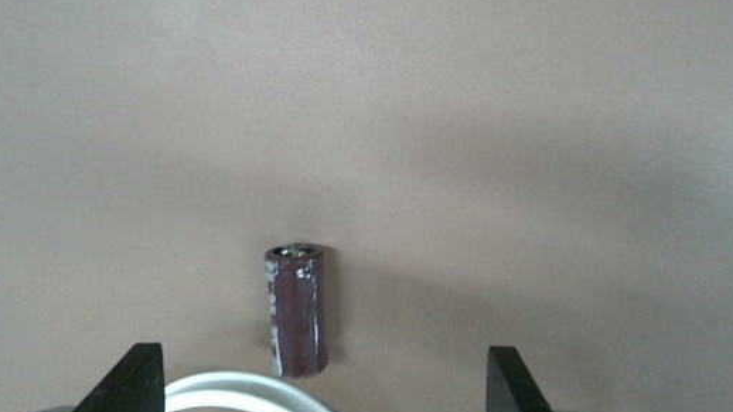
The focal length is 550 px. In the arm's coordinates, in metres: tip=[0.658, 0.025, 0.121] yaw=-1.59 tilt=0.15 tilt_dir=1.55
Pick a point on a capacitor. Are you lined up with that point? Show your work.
Capacitor: at (299, 310)
Going straight down, the gripper lands at: (374, 266)
Error right in the image ≈ -0.034 m
Error up in the image ≈ -0.016 m
Image right, in the arm's axes = (cos(yaw), sin(yaw)) = (cos(-1.59), sin(-1.59)) = (-0.019, -1.000)
Image up, in the arm's axes = (-sin(yaw), cos(yaw)) = (1.000, -0.019)
Move = error right × image right + error up × image up = -0.034 × (-0.019, -1.000) + (-0.016) × (1.000, -0.019) = (-0.015, 0.034) m
New position = tip + move = (0.658, 0.025) + (-0.015, 0.034) = (0.643, 0.059) m
Length of the move = √((-0.015)² + 0.034²) = 0.037 m
Lined up (within 0.02 m)? 0.037 ≥ 0.02, so no
